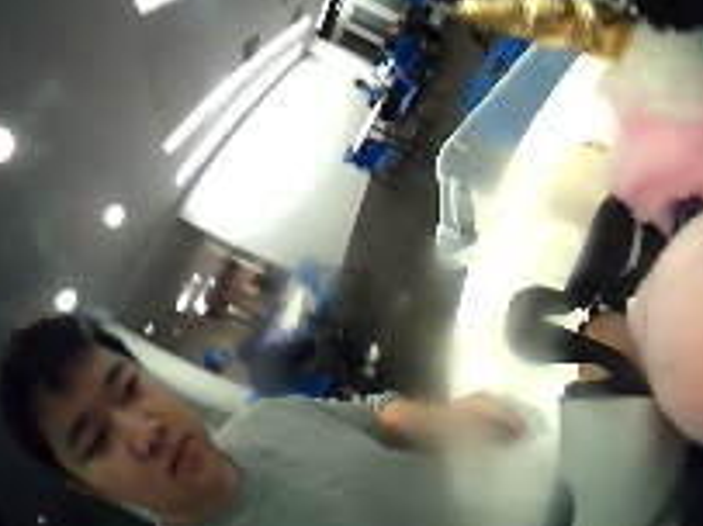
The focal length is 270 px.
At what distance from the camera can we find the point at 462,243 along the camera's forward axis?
0.371 metres

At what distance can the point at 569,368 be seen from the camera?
279mm

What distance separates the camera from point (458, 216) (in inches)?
15.48

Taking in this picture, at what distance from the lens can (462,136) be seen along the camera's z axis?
1.461ft

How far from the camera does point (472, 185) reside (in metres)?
0.476
